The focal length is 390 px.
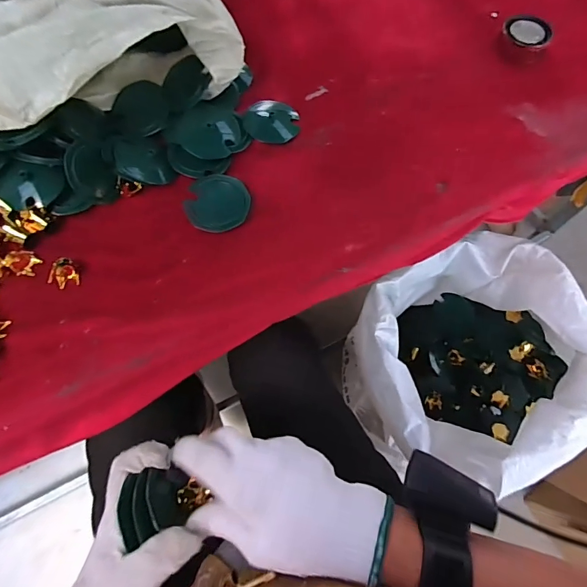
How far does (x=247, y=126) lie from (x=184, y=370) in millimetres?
318

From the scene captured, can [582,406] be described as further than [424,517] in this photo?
Yes

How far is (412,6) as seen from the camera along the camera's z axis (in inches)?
23.26

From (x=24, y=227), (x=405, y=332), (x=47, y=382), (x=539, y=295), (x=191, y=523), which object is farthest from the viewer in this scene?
(x=405, y=332)

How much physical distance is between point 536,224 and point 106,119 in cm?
113.0

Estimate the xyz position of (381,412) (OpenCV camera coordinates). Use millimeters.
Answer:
(140, 184, 628)

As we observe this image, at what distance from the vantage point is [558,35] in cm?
55.3

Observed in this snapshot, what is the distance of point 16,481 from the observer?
42.49 inches

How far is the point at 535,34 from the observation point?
506mm

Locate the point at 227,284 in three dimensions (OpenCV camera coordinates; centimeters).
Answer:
(-7.7, -1.3, 45.8)

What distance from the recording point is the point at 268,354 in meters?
0.547

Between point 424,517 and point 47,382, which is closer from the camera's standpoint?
point 424,517

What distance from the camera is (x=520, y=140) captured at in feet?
1.602

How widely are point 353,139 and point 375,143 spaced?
30mm

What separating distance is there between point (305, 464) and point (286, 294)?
0.191 meters

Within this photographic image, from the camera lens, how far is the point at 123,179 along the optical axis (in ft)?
1.523

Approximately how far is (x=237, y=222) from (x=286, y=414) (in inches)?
10.40

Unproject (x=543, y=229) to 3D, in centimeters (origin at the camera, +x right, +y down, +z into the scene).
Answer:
(71.6, -18.6, 107.6)

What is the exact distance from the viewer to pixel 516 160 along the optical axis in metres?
0.481

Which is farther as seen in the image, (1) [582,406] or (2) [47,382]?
(1) [582,406]

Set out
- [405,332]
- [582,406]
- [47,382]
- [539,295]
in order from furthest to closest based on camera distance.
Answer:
1. [405,332]
2. [539,295]
3. [582,406]
4. [47,382]

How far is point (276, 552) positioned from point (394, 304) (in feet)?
1.393

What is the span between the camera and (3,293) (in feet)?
1.475
